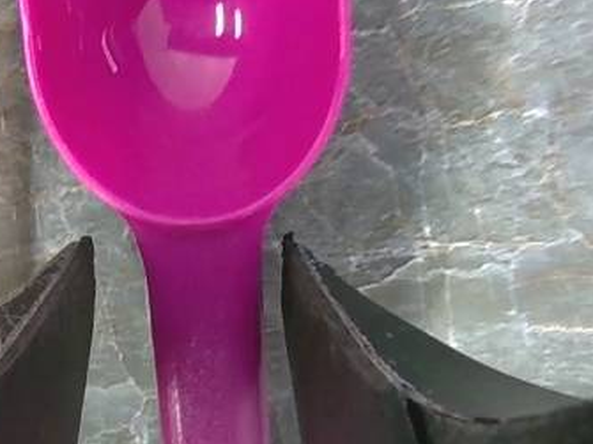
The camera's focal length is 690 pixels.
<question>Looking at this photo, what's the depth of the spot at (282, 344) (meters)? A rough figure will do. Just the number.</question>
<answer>0.17</answer>
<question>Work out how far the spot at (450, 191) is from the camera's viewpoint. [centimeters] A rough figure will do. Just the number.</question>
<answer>17</answer>
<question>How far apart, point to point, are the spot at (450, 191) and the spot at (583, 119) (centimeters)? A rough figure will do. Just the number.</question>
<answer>3</answer>
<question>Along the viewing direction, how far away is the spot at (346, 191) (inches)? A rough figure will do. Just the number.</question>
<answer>7</answer>
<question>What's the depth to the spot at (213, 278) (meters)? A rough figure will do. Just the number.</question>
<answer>0.13</answer>
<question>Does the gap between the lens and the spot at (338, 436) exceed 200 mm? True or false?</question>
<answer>False.</answer>
